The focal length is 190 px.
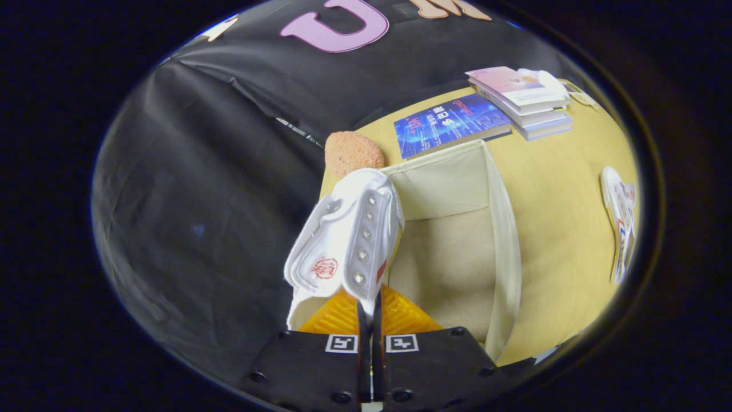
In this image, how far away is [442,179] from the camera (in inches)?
8.38

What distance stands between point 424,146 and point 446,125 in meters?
0.087

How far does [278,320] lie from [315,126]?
2.893 feet

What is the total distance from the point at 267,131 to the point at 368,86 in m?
0.427

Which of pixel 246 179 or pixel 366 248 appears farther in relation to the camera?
pixel 246 179

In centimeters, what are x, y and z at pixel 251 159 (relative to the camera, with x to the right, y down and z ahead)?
(-41.8, -21.3, 53.0)

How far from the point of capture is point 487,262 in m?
0.239

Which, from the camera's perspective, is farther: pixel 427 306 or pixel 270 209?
pixel 270 209

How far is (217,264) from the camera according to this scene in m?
0.390

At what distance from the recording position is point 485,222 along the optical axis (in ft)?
0.858

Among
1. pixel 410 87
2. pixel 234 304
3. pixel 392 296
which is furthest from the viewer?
pixel 410 87

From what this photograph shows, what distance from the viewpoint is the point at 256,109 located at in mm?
527

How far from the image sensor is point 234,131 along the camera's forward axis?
47.0 centimetres

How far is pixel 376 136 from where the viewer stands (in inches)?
21.55

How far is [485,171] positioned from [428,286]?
223 mm

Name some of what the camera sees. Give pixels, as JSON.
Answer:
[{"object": "white shoe", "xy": [346, 240]}]

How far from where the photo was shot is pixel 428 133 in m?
0.377

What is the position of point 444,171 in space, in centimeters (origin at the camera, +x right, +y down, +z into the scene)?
(8.3, -5.5, 19.8)
